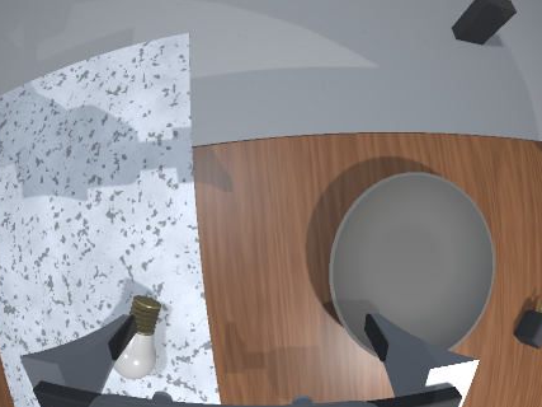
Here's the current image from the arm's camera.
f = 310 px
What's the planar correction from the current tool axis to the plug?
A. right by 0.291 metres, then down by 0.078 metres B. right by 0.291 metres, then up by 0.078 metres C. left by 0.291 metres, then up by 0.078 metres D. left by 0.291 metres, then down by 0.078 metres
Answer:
A. right by 0.291 metres, then down by 0.078 metres
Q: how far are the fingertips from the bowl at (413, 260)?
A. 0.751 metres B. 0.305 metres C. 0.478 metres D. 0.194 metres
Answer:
D. 0.194 metres
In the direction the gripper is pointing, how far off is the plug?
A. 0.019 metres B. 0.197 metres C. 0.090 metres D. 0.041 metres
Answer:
C. 0.090 metres
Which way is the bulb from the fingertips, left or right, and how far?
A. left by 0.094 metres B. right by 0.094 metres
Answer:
A. left by 0.094 metres
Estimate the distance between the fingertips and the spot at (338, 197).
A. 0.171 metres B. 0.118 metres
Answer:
A. 0.171 metres
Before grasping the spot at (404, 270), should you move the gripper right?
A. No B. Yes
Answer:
B. Yes
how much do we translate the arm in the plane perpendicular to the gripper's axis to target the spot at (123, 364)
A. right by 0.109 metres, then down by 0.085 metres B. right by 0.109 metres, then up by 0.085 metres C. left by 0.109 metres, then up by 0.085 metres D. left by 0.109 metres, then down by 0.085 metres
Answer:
D. left by 0.109 metres, then down by 0.085 metres
